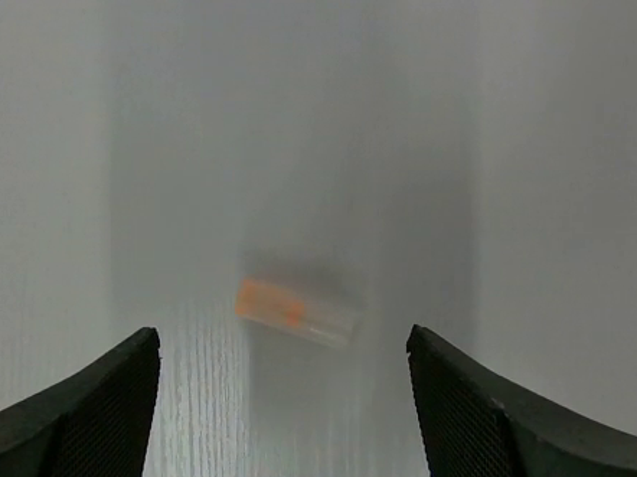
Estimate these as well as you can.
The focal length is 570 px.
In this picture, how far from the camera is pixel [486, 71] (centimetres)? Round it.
approximately 19 centimetres

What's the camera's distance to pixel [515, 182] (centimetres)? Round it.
approximately 19 centimetres

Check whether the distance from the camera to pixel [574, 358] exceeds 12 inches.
nope

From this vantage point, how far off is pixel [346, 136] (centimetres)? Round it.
approximately 19 centimetres

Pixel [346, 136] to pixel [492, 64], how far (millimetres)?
approximately 52 millimetres

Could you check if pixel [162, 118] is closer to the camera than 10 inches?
yep

